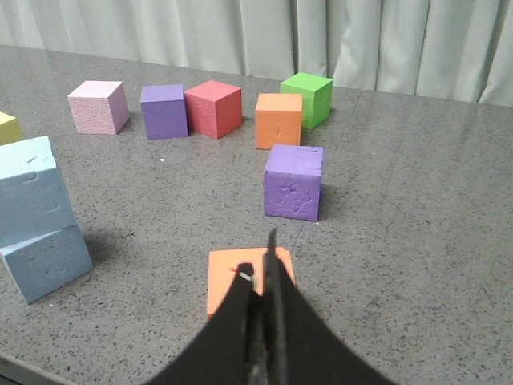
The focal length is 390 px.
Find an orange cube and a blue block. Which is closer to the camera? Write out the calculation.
Orange cube: pixel (278, 112), depth ≈ 52.4 cm
Blue block: pixel (43, 262), depth ≈ 33.9 cm
Compare the depths: 33.9 < 52.4
Closer to the camera: blue block
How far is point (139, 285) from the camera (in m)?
0.36
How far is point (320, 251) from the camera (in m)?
0.39
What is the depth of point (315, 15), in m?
0.70
